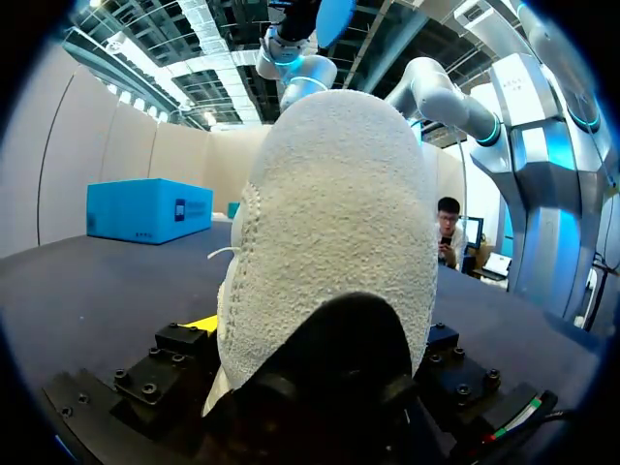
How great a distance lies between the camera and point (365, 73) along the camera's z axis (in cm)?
363.7

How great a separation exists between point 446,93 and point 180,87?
20.751 ft

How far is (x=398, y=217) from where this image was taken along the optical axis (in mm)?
54

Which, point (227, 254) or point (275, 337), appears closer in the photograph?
point (275, 337)

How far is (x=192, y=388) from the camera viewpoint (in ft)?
0.153

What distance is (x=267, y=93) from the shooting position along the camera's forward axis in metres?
4.789

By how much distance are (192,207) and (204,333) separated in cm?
55.0

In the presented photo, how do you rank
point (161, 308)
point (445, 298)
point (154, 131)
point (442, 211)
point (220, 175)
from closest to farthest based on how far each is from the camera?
point (161, 308) < point (445, 298) < point (442, 211) < point (154, 131) < point (220, 175)

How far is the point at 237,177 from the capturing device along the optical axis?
244.7 cm

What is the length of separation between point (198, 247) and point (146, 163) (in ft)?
7.558

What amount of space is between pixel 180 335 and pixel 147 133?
2660 millimetres

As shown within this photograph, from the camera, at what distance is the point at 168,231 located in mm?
391

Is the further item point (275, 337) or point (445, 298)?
point (445, 298)

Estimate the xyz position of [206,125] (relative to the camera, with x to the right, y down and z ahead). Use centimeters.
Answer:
(-321.8, -355.0, 521.8)

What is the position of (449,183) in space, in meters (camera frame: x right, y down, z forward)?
(1.874, -0.717, 2.197)

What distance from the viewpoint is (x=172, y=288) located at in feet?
0.605

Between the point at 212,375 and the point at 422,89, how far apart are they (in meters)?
0.579

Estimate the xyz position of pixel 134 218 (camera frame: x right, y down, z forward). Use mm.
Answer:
(-386, -42, 331)

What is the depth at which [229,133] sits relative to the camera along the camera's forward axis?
240.1 cm

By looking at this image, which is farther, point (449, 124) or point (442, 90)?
point (449, 124)

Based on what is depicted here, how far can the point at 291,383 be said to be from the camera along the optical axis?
4.4 centimetres

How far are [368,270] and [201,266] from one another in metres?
0.281

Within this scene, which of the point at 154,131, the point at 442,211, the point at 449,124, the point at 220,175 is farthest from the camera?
the point at 220,175
